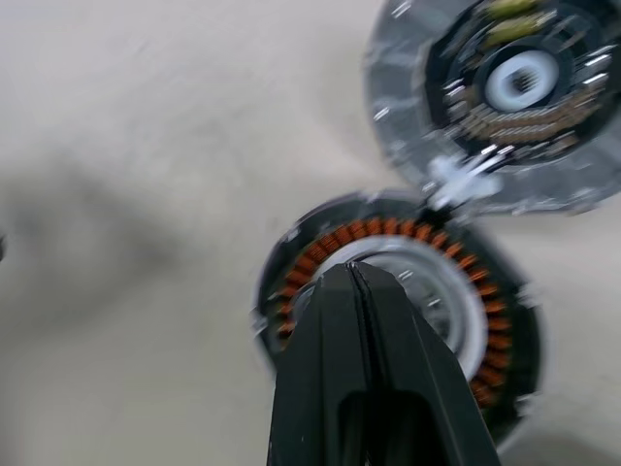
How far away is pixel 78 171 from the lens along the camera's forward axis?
18.1cm

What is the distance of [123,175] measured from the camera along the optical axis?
7.10 inches

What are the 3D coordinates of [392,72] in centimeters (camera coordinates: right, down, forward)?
(2.8, -5.3, 12.4)

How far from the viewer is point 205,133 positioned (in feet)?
0.635

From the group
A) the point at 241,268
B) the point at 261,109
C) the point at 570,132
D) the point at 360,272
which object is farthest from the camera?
the point at 261,109

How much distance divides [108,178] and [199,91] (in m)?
0.068

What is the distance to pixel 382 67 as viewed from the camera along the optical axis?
12.4cm

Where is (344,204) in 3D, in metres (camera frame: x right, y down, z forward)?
(0.014, -0.011, 0.146)

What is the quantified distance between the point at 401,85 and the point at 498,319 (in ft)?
0.283

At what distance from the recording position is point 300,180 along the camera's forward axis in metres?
0.181

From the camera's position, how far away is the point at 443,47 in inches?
4.56

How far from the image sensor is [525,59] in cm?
11.3

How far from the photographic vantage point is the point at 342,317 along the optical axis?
6.9 centimetres

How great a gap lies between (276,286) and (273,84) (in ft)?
0.412

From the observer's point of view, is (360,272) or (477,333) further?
(477,333)

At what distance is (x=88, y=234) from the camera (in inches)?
6.51

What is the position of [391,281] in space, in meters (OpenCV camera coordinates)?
(0.018, 0.010, 0.082)

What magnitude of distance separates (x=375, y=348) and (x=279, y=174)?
0.428ft

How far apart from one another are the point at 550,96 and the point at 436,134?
35mm

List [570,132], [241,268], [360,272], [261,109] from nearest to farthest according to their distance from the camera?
1. [360,272]
2. [570,132]
3. [241,268]
4. [261,109]

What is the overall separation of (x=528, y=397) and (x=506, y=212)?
2.46 inches

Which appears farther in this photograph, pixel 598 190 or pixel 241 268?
pixel 241 268
